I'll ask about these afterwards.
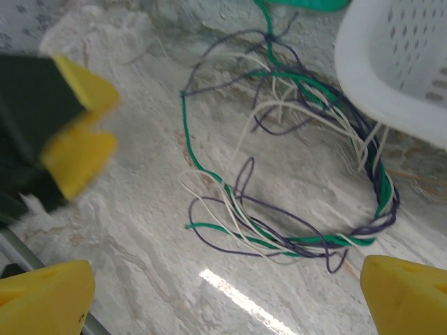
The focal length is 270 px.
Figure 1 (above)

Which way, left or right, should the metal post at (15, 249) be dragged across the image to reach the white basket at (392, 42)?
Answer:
right
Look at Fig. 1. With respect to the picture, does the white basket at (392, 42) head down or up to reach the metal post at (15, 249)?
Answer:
down
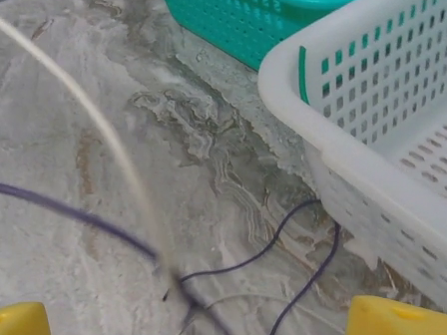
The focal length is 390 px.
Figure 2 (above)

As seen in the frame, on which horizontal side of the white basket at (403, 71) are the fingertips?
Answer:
left
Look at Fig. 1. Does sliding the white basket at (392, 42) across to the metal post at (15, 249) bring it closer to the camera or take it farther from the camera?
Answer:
farther
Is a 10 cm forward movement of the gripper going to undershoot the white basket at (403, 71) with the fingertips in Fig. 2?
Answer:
yep
